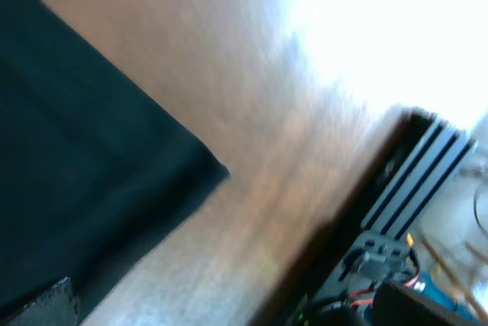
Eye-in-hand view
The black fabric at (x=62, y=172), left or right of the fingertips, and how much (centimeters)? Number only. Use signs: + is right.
-10.4

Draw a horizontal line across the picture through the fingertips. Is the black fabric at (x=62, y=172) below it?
no

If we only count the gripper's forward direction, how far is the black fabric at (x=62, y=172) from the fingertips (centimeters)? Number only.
11.5

